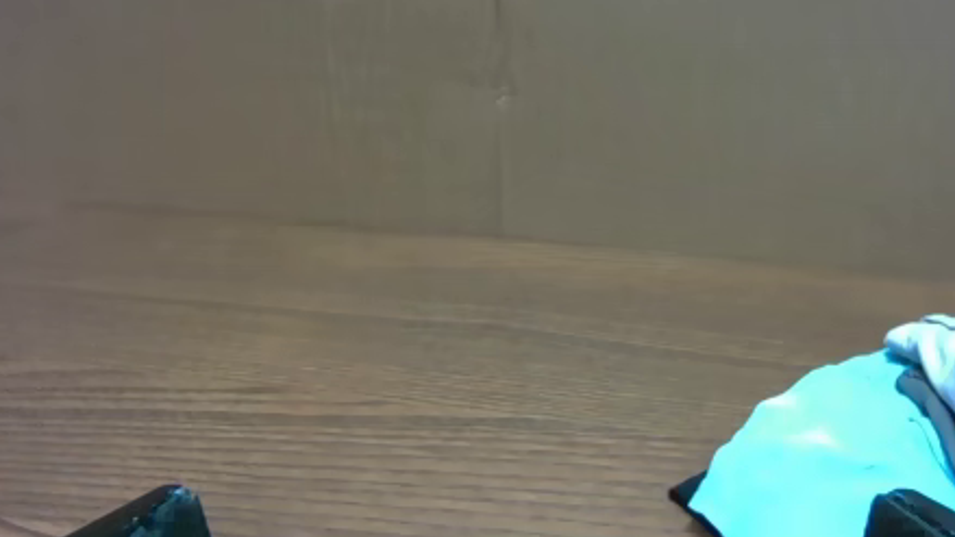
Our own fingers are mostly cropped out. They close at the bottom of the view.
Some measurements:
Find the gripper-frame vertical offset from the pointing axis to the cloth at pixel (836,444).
Down by 0.167 m.

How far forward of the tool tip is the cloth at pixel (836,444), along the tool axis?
Roughly 0.226 m.

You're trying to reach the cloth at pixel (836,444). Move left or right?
Right!

